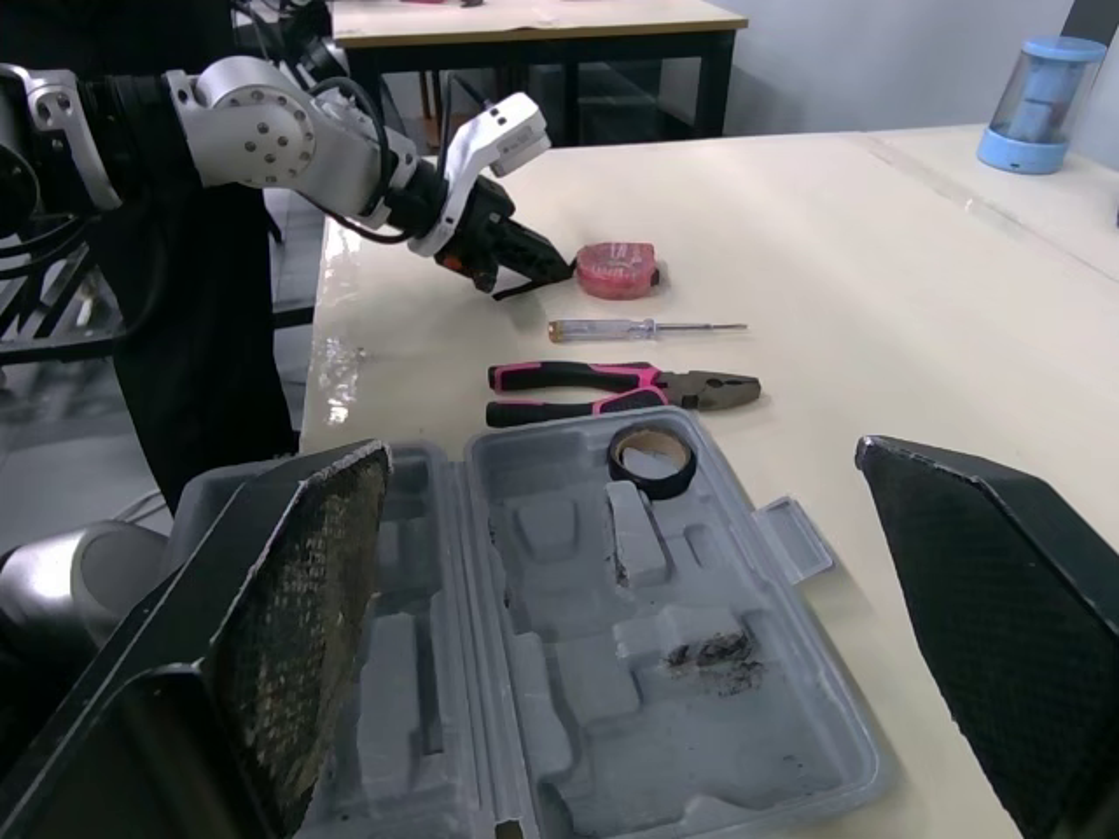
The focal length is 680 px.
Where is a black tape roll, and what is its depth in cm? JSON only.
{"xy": [647, 437], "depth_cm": 34.5}
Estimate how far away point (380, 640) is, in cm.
25.2
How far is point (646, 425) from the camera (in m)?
0.348
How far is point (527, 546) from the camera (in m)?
0.295
